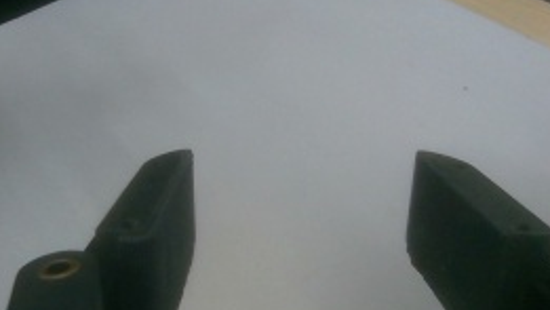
Relative to the camera, the point at (447, 7) sits at a depth of 46.8cm.
Looking at the point at (100, 81) and the point at (112, 180), the one further back is the point at (100, 81).
The distance separating the point at (367, 233) and the point at (87, 15) is roughly 37.9cm.
Seen from the camera, the point at (87, 15) lies at a depth of 49.0cm.
The point at (317, 152) sits 36.1cm from the camera.
As for the point at (534, 106) and the point at (367, 233), the farther away is the point at (534, 106).
